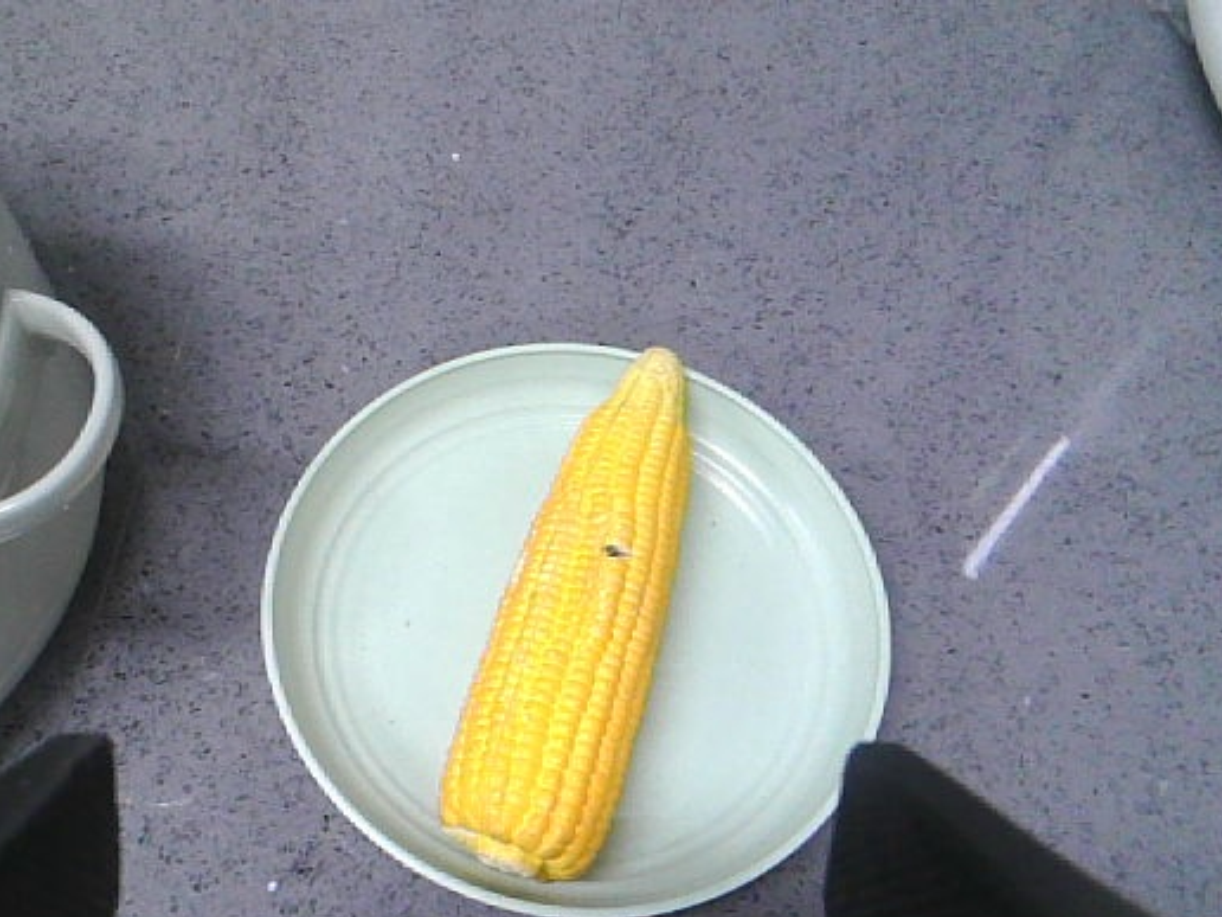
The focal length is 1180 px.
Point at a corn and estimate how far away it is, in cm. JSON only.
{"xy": [541, 752], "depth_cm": 32.3}
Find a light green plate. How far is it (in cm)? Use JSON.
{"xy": [403, 522], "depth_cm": 39.8}
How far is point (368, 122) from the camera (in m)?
0.507
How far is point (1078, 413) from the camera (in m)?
0.447
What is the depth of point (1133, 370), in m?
0.457
